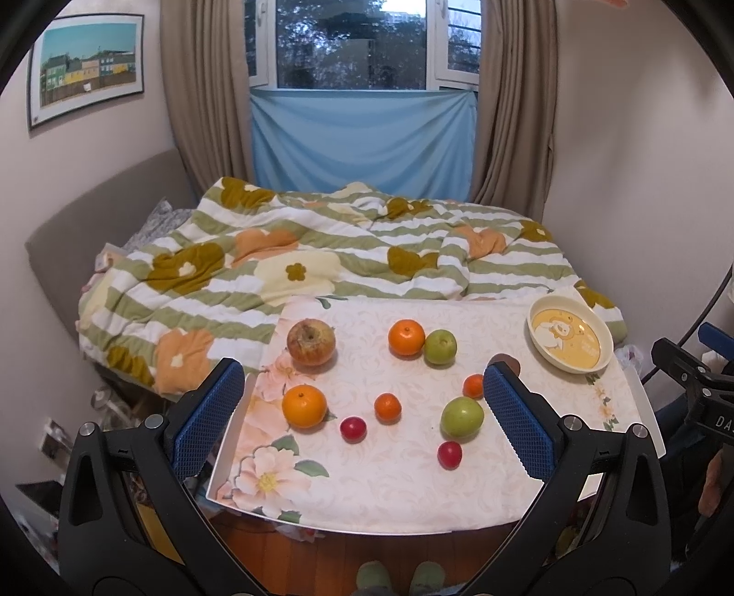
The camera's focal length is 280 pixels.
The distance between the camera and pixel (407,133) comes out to 144.3 centimeters.
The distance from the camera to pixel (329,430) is 33.2 centimeters.
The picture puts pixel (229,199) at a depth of 108.0 centimeters.
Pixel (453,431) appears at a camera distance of 30.0 centimeters.
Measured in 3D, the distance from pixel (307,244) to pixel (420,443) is 85.3 centimeters.
